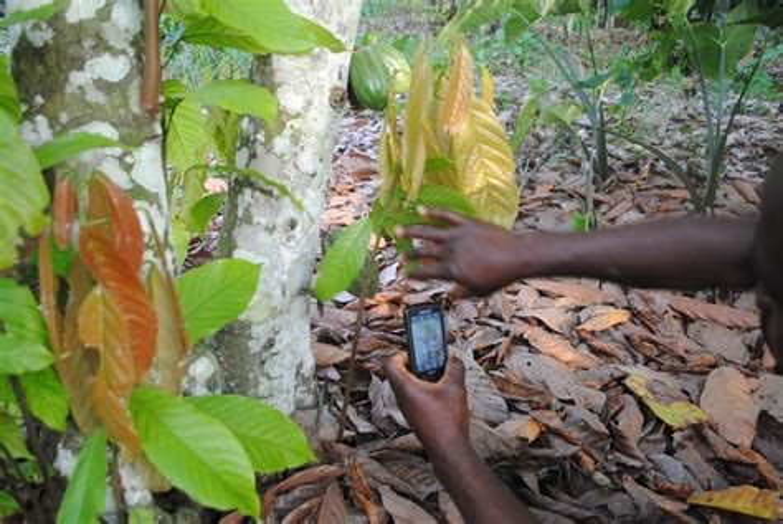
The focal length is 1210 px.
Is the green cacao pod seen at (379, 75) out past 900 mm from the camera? Yes.
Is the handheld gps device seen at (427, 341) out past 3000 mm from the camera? No.
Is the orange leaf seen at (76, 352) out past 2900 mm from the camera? No.
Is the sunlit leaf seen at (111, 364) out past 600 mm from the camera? Yes.
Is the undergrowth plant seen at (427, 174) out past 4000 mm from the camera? No.
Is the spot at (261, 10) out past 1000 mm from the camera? Yes.
